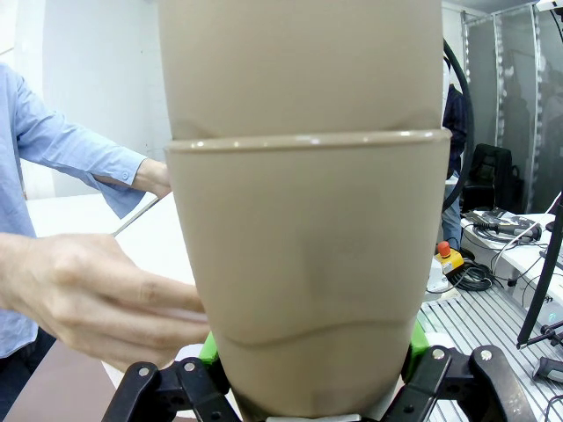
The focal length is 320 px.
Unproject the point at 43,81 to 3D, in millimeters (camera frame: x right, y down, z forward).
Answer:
(-1383, -790, 1358)

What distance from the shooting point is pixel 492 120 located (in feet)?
9.63

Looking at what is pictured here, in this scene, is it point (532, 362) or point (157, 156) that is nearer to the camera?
point (532, 362)

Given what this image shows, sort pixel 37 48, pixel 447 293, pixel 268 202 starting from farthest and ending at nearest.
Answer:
pixel 37 48, pixel 447 293, pixel 268 202

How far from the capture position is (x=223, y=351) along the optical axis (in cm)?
9.5

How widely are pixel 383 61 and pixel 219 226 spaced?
0.166 feet

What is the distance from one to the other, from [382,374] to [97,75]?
2.64 meters

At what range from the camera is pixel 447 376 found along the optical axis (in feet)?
0.29

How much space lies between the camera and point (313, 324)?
0.256ft

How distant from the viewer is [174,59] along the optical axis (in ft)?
0.21

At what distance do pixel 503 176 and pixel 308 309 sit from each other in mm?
2820

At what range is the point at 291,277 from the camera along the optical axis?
0.07 meters

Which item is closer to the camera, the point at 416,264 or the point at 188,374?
the point at 416,264

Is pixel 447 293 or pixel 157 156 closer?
pixel 447 293

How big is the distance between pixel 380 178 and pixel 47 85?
2.08 meters

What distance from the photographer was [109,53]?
213.5 centimetres

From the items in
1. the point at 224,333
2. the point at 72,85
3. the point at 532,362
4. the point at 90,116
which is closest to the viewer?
the point at 224,333

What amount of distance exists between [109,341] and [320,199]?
0.16 m

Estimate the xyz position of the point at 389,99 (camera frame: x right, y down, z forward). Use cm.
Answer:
(2.2, -2.4, 6.1)

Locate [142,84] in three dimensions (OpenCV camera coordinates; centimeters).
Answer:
(-146.4, -139.6, 294.6)

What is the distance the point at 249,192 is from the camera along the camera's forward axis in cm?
6.6

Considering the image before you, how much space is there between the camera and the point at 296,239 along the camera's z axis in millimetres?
69

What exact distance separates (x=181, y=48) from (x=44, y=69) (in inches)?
80.59
